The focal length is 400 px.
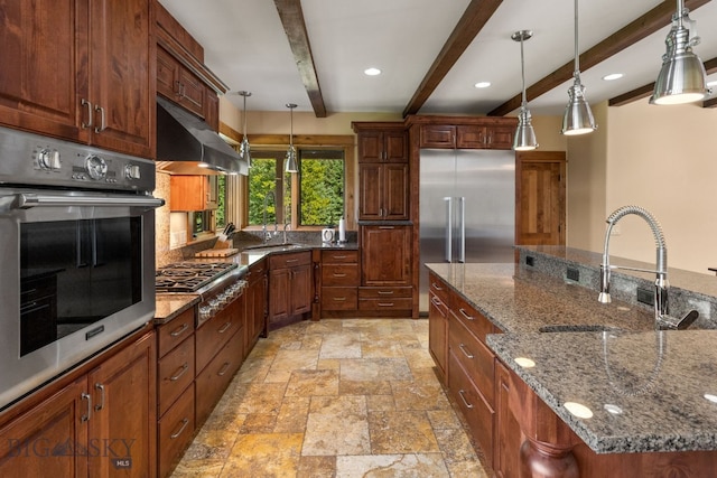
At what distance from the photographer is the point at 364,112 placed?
5426 mm

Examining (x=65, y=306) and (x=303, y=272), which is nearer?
(x=65, y=306)

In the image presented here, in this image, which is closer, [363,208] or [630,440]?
[630,440]

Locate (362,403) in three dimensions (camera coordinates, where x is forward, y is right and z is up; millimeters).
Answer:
(2736, 27, -1132)

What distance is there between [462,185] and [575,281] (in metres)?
2.45

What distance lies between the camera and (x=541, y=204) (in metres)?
5.75

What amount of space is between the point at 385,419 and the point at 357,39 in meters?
2.79

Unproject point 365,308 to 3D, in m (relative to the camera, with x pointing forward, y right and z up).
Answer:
(4.96, 0.09, -0.86)

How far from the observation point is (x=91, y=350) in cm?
127

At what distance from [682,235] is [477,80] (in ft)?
11.4

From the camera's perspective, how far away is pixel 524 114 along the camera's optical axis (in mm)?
2793

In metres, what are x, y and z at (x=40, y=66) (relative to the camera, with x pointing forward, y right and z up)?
(1.08, -0.86, 0.47)

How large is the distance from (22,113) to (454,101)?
15.1 ft

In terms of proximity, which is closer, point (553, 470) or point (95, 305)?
point (553, 470)

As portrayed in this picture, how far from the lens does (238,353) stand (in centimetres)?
316

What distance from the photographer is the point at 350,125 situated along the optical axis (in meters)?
5.47

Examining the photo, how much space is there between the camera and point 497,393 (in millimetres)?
1746

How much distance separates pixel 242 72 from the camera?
12.7 feet

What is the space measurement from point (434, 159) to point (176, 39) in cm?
316

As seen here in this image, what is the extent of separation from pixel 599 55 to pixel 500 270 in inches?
78.1

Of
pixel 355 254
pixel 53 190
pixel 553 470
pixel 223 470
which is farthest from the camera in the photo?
pixel 355 254

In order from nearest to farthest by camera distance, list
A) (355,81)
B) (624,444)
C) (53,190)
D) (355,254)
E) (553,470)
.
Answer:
(624,444), (553,470), (53,190), (355,81), (355,254)

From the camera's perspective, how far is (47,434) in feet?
3.59
